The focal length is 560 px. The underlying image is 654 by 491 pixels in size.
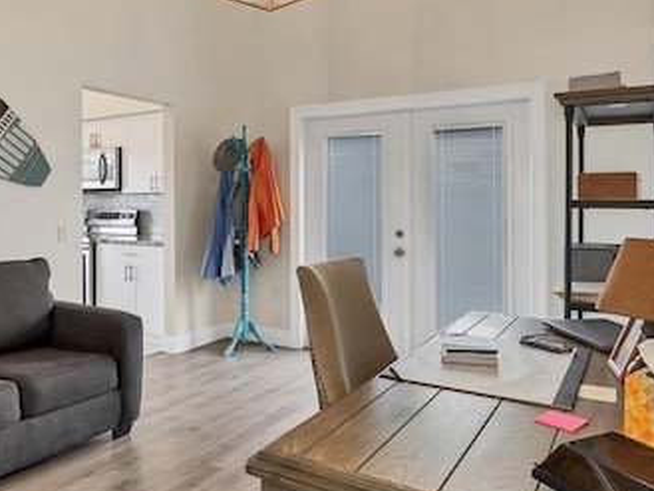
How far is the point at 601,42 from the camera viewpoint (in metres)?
3.72

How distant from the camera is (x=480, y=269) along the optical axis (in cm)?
421

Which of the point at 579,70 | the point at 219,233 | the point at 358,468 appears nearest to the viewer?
the point at 358,468

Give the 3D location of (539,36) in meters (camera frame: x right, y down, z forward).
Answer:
(1.43, -1.43, 3.88)

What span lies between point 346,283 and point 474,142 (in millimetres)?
2700

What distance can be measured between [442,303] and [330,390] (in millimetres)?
2958

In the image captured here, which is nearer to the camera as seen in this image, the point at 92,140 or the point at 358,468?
the point at 358,468

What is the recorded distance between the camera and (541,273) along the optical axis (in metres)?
3.94

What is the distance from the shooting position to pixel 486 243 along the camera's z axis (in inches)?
164

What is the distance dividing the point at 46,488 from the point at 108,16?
3.02 m

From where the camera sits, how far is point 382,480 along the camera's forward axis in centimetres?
94

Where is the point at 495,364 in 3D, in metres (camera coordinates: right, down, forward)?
(0.45, 0.32, 1.58)

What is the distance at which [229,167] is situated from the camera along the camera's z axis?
463 centimetres

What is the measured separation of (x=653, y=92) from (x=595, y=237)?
1891mm

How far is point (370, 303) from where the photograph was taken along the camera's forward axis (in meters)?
1.93

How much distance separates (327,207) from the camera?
4.75 metres

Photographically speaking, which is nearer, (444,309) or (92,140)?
(444,309)

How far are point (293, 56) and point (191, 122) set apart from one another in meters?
1.05

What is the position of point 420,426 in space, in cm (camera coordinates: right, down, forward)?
(18, 36, 117)

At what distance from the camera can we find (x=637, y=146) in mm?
3603

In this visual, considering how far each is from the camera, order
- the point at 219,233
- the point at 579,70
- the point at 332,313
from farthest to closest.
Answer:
the point at 219,233
the point at 579,70
the point at 332,313

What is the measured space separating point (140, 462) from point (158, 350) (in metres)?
2.04
